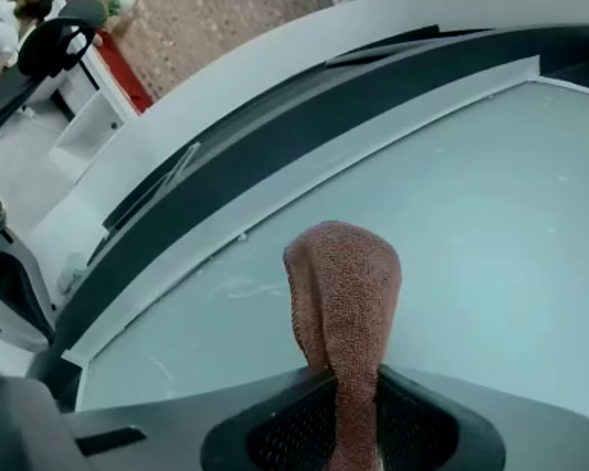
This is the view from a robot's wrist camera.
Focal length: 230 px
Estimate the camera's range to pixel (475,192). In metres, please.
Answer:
Roughly 0.187 m.
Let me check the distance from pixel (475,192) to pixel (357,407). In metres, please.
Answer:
Approximately 0.227 m.
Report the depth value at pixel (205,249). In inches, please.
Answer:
Estimated at 15.0 in.
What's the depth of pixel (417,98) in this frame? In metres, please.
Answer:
About 0.305 m from the camera.
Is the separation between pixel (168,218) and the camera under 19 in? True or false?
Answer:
True.
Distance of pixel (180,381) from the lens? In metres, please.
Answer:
Roughly 0.238 m.
